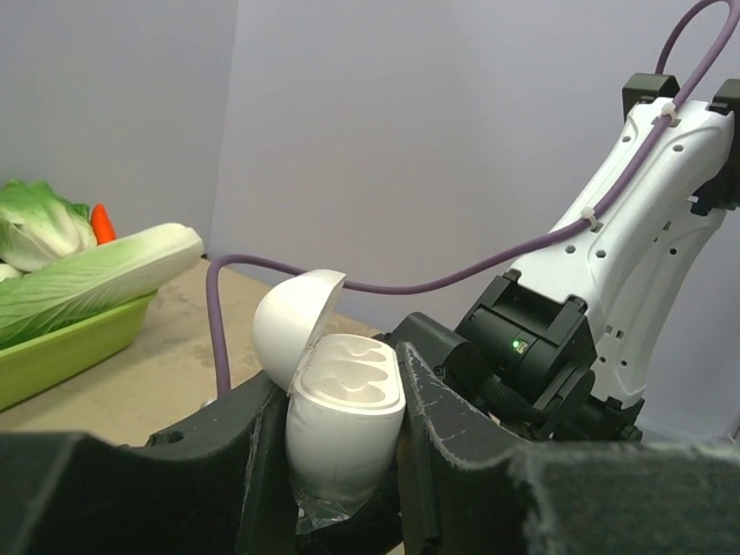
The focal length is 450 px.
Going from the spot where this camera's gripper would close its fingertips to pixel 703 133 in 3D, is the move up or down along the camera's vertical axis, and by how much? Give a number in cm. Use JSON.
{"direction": "up", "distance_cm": 12.3}

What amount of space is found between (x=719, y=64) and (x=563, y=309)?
22.07 inches

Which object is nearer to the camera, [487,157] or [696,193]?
[696,193]

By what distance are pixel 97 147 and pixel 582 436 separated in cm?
78.2

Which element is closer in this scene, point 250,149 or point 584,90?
point 584,90

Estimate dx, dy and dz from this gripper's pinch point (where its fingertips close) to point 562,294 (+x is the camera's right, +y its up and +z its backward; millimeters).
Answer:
(121, 16, -125)

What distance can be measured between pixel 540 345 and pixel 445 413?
191mm

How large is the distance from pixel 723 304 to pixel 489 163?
401 millimetres

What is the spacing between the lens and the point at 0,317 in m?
0.424

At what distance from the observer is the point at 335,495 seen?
3.70 inches

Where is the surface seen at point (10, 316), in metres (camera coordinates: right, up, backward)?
(-0.352, -0.034, -0.428)

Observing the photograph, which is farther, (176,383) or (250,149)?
(250,149)

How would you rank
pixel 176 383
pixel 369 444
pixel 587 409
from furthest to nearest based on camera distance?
pixel 176 383
pixel 587 409
pixel 369 444

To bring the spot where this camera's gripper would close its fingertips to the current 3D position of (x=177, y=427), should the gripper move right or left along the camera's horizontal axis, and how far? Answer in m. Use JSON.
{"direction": "left", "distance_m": 0.027}

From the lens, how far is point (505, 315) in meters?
0.281

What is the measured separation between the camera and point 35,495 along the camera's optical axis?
0.100 ft

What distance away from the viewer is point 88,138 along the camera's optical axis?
0.684m

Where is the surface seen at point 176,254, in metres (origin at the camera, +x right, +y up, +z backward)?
(-0.252, 0.033, -0.561)

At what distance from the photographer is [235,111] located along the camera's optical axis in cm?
91.2

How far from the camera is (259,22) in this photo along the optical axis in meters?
0.849

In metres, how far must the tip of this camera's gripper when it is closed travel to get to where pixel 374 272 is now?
0.711

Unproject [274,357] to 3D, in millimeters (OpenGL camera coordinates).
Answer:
(-22, -16, -95)

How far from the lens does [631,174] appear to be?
0.979ft

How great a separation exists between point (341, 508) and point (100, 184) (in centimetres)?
79.7

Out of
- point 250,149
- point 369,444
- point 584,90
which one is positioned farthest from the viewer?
point 250,149

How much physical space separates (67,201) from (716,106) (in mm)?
751

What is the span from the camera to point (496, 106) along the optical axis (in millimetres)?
714
